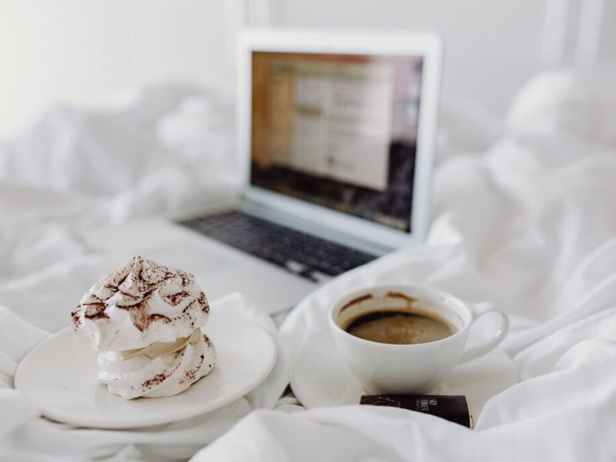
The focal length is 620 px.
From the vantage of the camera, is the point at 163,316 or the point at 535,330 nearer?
the point at 163,316

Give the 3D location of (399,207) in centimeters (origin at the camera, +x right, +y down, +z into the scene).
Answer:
(13, -3, 87)

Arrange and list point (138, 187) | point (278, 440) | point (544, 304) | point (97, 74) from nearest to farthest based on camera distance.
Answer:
point (278, 440), point (544, 304), point (138, 187), point (97, 74)

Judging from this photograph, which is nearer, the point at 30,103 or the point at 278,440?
the point at 278,440

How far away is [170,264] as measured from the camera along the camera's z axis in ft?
2.82

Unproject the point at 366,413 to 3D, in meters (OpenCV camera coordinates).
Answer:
(0.04, 0.12, 0.42)

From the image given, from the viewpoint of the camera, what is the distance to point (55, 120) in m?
1.32

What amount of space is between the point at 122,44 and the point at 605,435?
2820 millimetres

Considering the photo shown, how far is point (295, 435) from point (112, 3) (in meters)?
2.76

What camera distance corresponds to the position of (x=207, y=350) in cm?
46

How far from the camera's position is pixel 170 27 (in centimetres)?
259

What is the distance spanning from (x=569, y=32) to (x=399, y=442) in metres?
1.55

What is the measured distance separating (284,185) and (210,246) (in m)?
0.20

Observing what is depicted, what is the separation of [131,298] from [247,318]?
0.51 feet

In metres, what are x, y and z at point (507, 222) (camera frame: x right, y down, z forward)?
(0.29, -0.01, 0.90)

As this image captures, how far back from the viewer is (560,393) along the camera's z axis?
17.1 inches

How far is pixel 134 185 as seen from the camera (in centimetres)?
129

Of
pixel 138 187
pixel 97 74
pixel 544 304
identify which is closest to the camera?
pixel 544 304

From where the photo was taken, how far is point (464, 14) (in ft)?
5.98

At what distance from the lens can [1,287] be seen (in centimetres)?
68

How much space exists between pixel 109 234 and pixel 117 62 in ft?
6.83

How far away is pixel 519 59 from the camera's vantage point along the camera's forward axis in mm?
1795

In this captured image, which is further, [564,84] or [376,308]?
[564,84]
